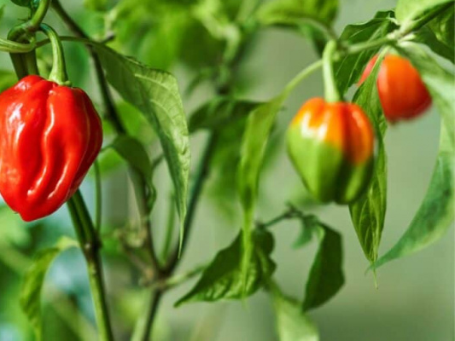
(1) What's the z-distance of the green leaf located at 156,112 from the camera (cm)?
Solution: Close to 38.4 cm.
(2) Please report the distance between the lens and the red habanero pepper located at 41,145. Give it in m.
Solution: Its depth is about 0.389 m.
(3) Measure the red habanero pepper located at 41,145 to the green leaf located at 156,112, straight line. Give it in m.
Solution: Best guess: 0.043 m.
